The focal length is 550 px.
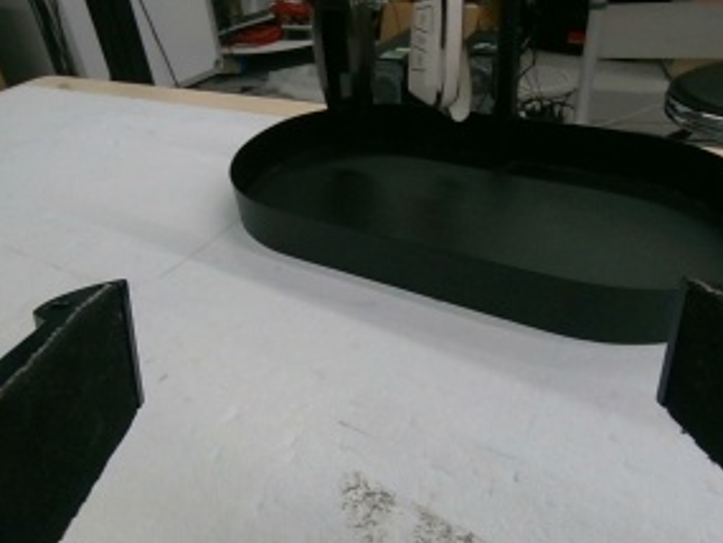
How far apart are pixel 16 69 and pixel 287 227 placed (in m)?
2.15

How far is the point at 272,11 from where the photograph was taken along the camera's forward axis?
276.3 centimetres

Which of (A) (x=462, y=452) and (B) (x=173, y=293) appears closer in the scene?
(A) (x=462, y=452)

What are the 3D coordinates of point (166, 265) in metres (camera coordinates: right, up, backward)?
(-0.111, 0.004, -0.309)

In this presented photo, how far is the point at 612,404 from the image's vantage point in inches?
8.31

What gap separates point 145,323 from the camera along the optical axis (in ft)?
0.88

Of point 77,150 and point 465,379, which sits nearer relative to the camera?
point 465,379

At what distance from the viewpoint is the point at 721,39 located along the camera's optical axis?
5.020ft

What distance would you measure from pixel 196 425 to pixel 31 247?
0.20 m

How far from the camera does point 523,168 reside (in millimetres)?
360

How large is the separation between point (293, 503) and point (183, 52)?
249.3cm

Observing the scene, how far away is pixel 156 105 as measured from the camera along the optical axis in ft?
1.77

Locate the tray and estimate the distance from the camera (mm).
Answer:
[511, 280], 240 mm

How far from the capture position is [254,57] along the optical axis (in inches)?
110.53

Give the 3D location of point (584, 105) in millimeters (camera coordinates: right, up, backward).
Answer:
(705, 526, -1778)

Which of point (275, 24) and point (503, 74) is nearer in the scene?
point (503, 74)

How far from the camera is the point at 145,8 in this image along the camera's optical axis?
6.931 ft

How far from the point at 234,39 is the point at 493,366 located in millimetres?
2826
